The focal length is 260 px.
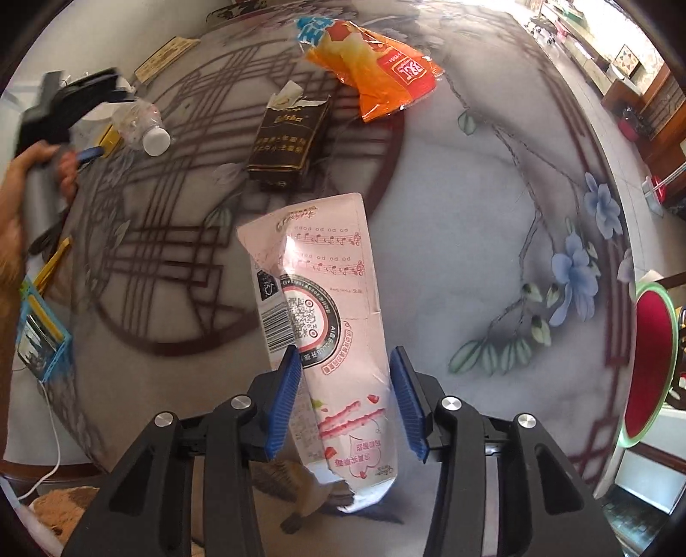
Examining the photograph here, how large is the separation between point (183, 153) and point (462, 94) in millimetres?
283

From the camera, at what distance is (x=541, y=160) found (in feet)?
0.511

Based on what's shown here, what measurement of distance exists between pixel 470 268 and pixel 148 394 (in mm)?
276

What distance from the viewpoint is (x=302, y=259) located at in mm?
112

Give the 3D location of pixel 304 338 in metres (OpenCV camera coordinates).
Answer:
(-0.016, 0.020, 0.105)

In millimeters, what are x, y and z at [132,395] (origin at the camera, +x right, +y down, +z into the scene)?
(-200, 101, 174)

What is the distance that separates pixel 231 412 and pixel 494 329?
14.8 cm

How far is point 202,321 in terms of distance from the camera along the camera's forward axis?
173 mm

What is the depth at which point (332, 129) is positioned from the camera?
186 millimetres

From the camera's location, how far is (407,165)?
171mm

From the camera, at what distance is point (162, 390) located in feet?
0.558

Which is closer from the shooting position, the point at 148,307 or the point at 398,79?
the point at 398,79

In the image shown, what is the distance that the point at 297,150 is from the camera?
15.7cm

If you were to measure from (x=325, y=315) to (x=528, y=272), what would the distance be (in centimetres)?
13.9

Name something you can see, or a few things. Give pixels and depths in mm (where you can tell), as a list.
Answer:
- flattened pink carton [326,300]: 106 mm
- blue tray [39,334]
- dark brown box [287,142]: 158 mm
- orange snack bag [377,73]: 153 mm

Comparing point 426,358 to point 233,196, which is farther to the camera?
point 233,196

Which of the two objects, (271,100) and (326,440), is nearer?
(326,440)

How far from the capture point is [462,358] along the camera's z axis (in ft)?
0.472
